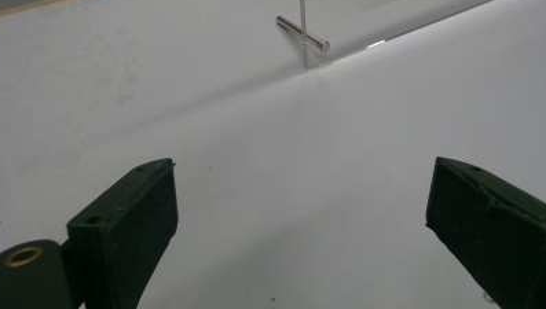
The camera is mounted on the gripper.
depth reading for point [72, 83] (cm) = 22.2
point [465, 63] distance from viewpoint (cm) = 21.6
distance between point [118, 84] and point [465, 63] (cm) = 25.4
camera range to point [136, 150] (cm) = 18.1
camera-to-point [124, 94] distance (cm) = 21.2
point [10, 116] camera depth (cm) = 20.5
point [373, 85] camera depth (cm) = 20.6
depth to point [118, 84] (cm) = 21.9
